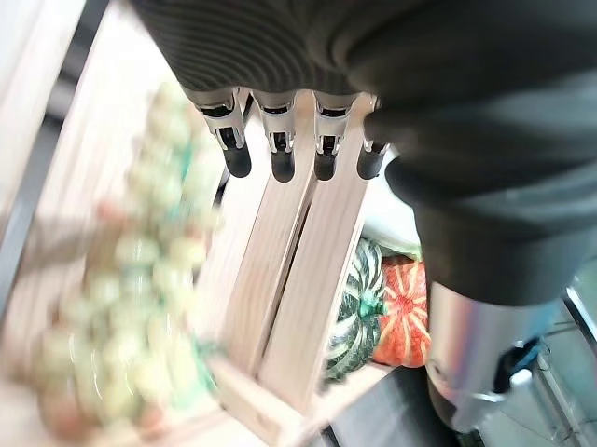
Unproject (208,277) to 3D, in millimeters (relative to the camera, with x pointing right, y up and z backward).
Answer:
(-105, -41, -320)

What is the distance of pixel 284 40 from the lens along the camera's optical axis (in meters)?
0.062

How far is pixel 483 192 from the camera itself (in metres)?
0.048

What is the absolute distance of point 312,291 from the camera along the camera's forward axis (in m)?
0.311

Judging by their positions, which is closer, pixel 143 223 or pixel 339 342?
pixel 143 223

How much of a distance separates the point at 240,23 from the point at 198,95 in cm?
4.4

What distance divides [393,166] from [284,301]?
0.910ft

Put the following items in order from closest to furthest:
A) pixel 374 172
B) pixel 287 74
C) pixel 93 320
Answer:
1. pixel 287 74
2. pixel 374 172
3. pixel 93 320

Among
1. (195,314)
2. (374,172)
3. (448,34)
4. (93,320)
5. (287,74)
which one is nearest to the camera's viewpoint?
(448,34)

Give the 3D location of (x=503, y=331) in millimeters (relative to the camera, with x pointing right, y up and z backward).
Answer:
(41, -19, -61)

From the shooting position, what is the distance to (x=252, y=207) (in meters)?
0.343

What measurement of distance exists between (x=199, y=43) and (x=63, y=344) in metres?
0.231

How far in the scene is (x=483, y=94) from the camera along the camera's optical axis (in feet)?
0.134

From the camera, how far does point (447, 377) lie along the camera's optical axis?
7.6cm

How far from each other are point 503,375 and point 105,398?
0.245 metres

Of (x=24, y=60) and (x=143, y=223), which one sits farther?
(x=143, y=223)

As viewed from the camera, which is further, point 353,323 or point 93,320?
point 353,323

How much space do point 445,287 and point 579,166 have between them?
0.031 m

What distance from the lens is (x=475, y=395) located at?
0.075m

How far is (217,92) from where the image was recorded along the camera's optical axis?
0.316ft

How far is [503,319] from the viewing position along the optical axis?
59mm

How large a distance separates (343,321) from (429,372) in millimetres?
284

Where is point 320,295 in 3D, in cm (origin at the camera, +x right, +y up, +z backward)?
(1.6, -5.8, -30.5)
